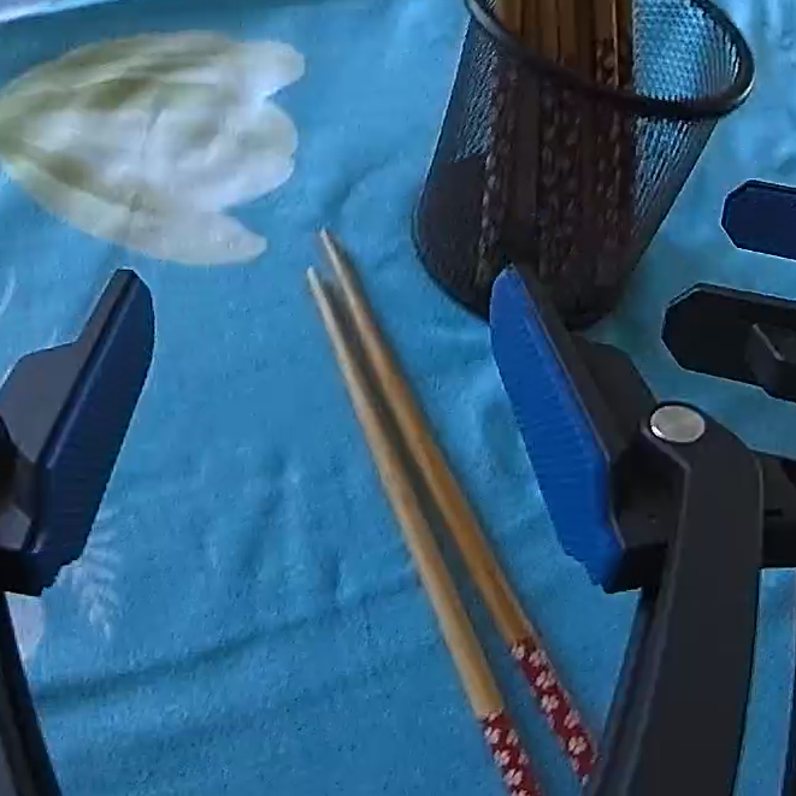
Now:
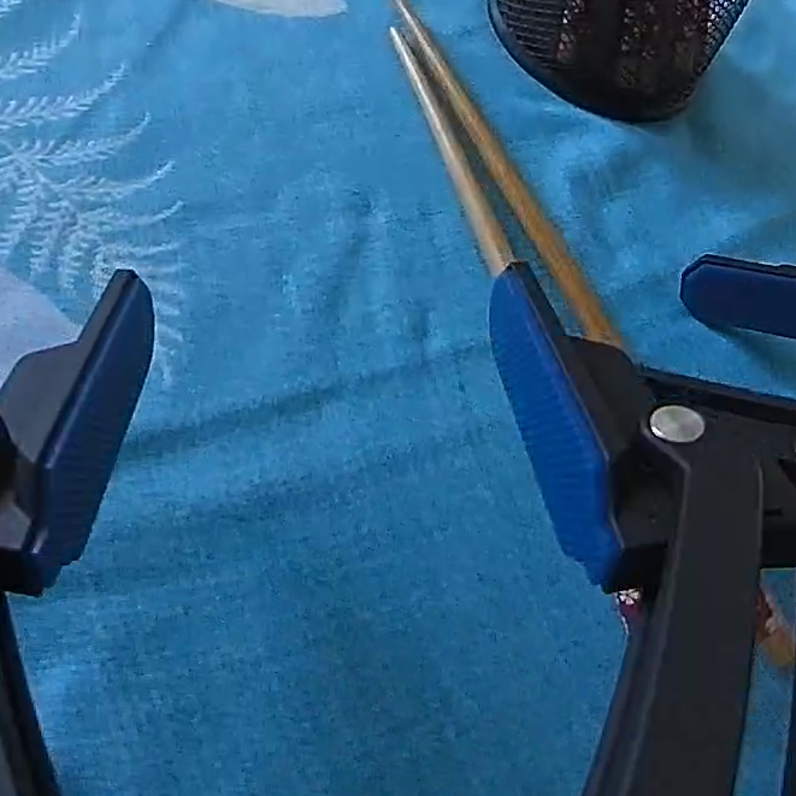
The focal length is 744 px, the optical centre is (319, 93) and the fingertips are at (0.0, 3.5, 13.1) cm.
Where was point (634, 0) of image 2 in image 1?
[550, 225]
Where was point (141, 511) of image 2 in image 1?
[92, 740]
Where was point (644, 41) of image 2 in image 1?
[562, 262]
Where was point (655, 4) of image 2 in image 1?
[573, 224]
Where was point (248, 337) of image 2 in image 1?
[174, 596]
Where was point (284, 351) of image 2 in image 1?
[207, 607]
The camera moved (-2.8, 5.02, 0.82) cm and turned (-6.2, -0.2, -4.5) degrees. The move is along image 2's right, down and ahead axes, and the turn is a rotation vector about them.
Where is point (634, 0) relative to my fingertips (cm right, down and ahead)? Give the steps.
Same point in image 1: (550, 225)
Lens distortion: too large to triangulate
Estimated depth ≈ 19.9 cm
Right of the camera ≈ 9.0 cm
Down from the camera ≈ -2.7 cm
From the fingertips = (right, down, depth) - fingertips = (9.0, -2.7, 19.9) - (0.0, 3.5, 13.1) = (9.0, -6.2, 6.8) cm
Between the fingers? no
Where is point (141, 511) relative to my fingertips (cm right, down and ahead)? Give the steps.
Same point in image 1: (92, 740)
Lens distortion: too large to triangulate
Estimated depth ≈ 11.9 cm
Right of the camera ≈ -3.3 cm
Down from the camera ≈ 7.7 cm
From the fingertips = (right, down, depth) - fingertips = (-3.3, 7.7, 11.9) - (0.0, 3.5, 13.1) = (-3.3, 4.2, -1.2) cm
Between the fingers? no
